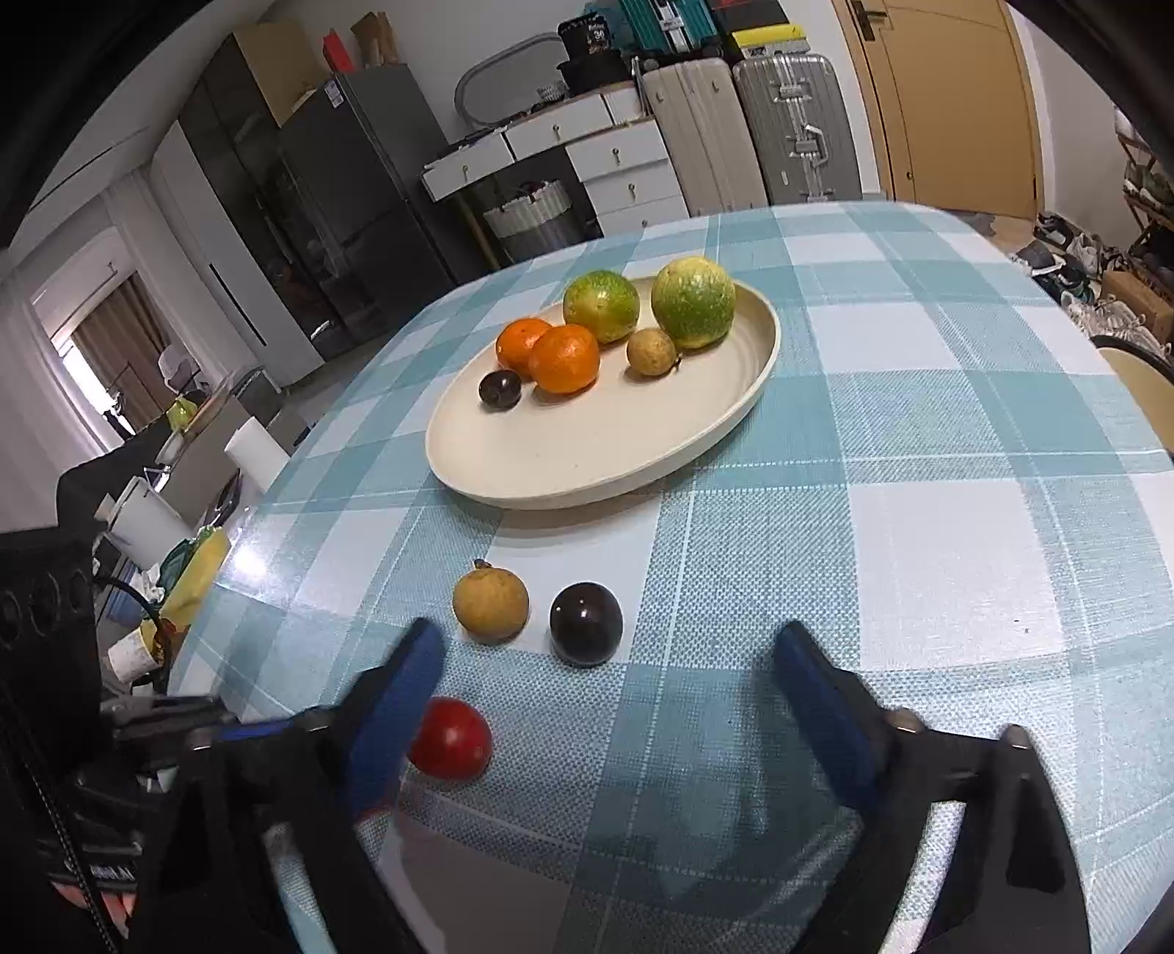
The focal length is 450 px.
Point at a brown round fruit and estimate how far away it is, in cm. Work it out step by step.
Position in the image: (491, 601)
Edge pixels: (461, 578), (521, 629)
Size in pixels = √((521 - 461)² + (629 - 578)²) = 79 px
Actual size ≈ 2.9 cm
Distance from the camera = focal length · actual size / size in pixels = 450 · 2.9 / 79 = 16.5 cm
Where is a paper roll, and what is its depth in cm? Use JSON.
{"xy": [254, 452], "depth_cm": 53.6}
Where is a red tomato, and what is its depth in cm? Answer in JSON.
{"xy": [454, 743], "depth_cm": 12.3}
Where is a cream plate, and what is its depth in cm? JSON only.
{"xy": [601, 442], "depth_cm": 22.5}
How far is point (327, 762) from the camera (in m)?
0.060
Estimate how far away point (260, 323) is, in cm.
228.1
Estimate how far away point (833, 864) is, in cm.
8.3
